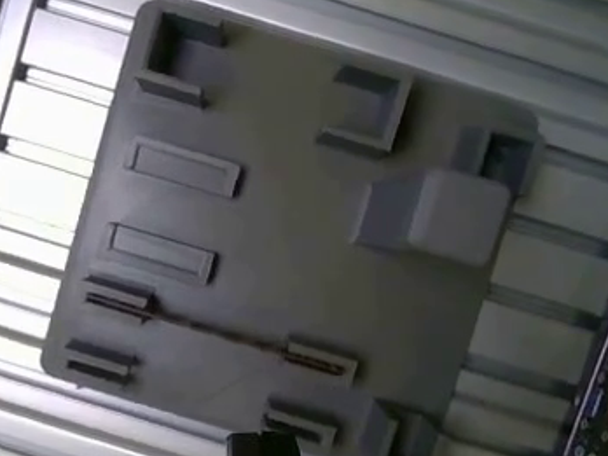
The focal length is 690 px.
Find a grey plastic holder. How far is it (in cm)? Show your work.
Location: (245, 289)
Endpoints: (91, 182), (484, 294)
Size in the image = √((484 - 91)² + (294 - 182)²) = 409 px
Physical size ≈ 21.6 cm
Distance from the camera = focal length × physical size / size in the image = 690 × 21.6 / 409 = 36.4 cm
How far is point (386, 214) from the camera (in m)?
0.294
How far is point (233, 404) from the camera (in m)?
0.370
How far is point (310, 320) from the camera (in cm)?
36.6
